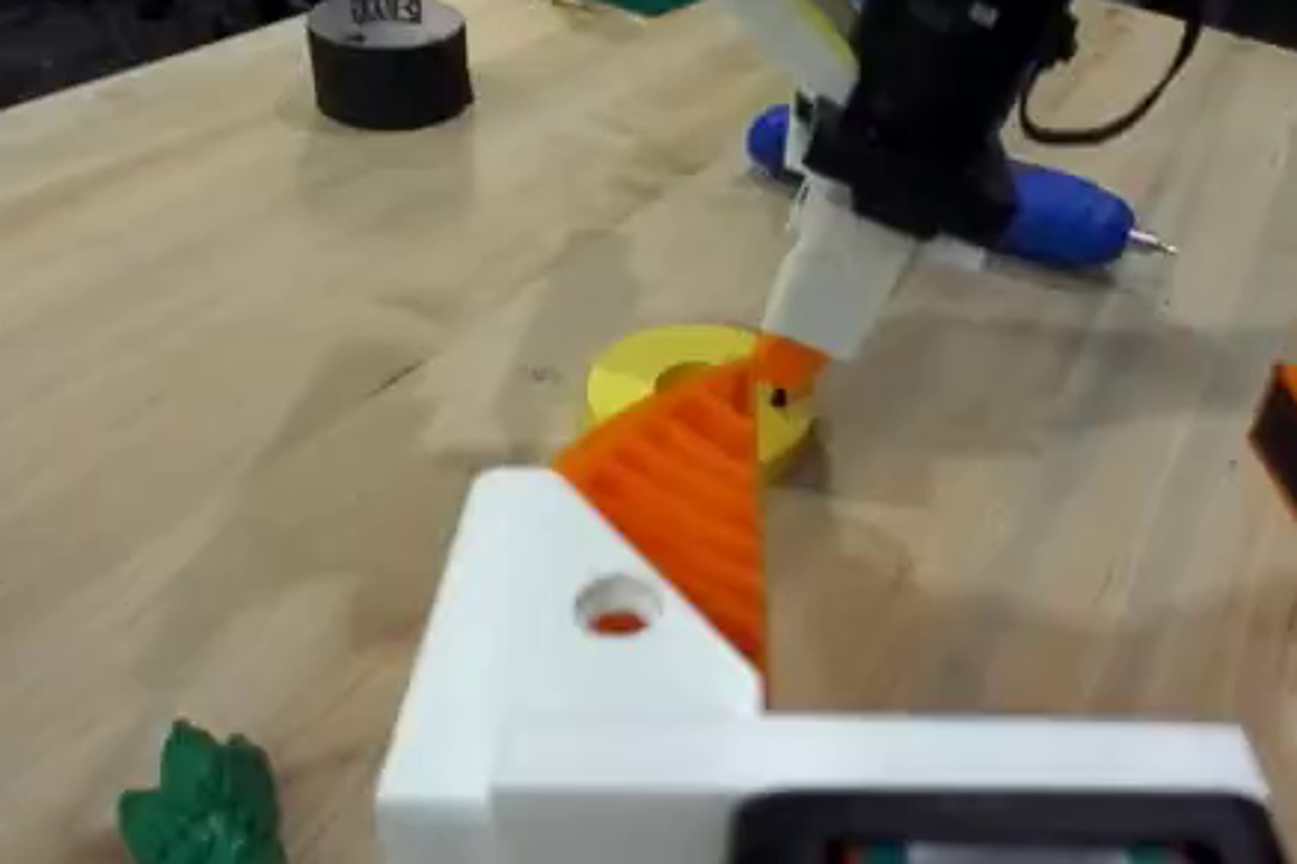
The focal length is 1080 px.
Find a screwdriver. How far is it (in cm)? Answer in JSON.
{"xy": [1072, 230], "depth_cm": 53.5}
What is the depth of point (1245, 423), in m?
0.474
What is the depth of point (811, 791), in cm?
10.0
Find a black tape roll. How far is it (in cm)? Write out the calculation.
Position in the image: (387, 37)
Opposite edges: (313, 62), (467, 62)
Apparent size = 467 - 313 = 154 px
Real size ≈ 8.1 cm
Distance from the camera = focal length · real size / apparent size = 1080 · 8.1 / 154 = 56.8 cm
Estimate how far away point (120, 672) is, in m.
0.315
